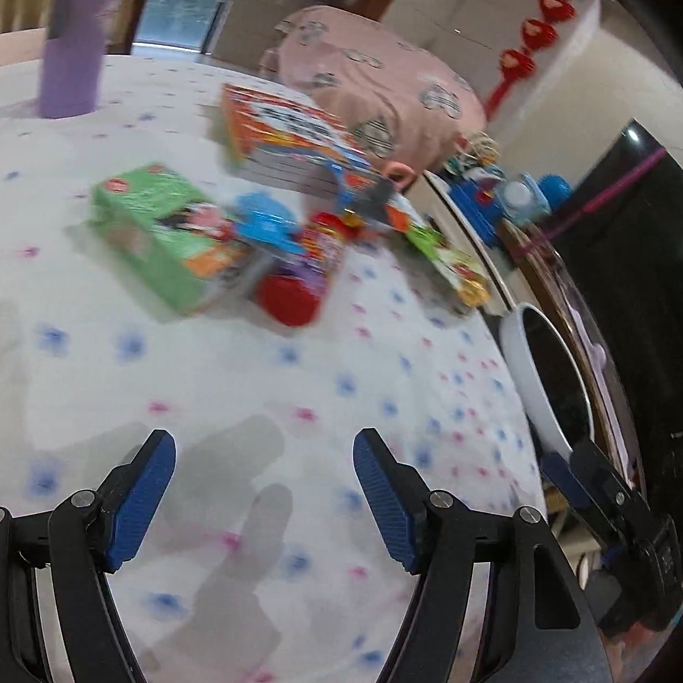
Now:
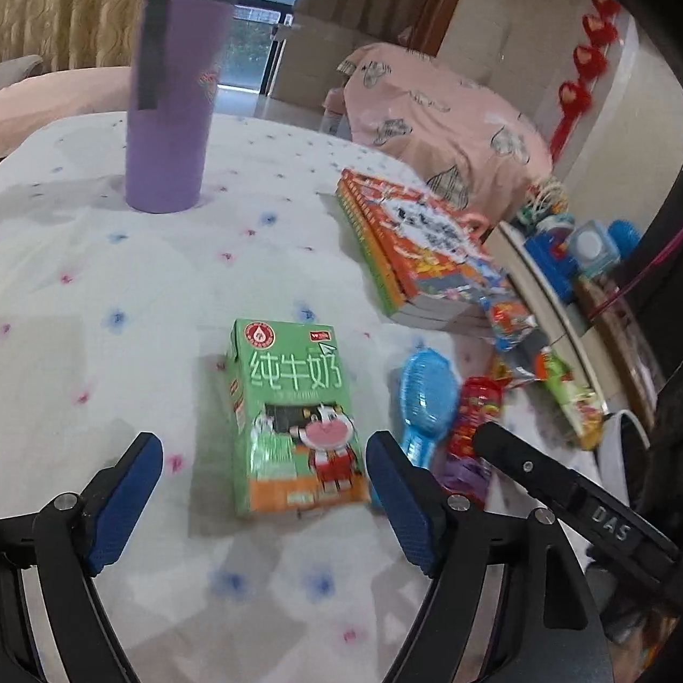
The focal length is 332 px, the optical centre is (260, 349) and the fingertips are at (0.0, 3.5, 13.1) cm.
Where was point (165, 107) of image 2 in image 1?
[69, 36]
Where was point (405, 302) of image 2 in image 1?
[246, 159]
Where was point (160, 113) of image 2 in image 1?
[65, 41]
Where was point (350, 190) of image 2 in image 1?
[225, 97]
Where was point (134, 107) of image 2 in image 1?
[47, 39]
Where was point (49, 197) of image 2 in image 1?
out of view
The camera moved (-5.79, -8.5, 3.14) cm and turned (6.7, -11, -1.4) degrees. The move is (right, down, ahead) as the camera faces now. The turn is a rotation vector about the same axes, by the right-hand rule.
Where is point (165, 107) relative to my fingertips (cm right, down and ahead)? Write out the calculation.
Same point in image 1: (69, 36)
Lens distortion: too large to triangulate
Depth by eye ≈ 15.7 cm
Right of the camera ≈ -5.8 cm
Down from the camera ≈ -14.8 cm
Offset = (right, down, depth) - fingertips = (-5.8, -14.8, 15.7) - (0.0, 3.5, 13.1) = (-5.8, -18.3, 2.6) cm
If I closed now, would that point be between the fingertips? no
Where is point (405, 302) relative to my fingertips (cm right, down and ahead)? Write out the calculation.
Same point in image 1: (246, 159)
Lens distortion: too large to triangulate
Depth by eye ≈ 20.0 cm
Right of the camera ≈ 9.4 cm
Down from the camera ≈ -3.1 cm
Offset = (right, down, depth) - fingertips = (9.4, -3.1, 20.0) - (0.0, 3.5, 13.1) = (9.4, -6.6, 6.9) cm
If I closed now, would that point be between the fingertips? no
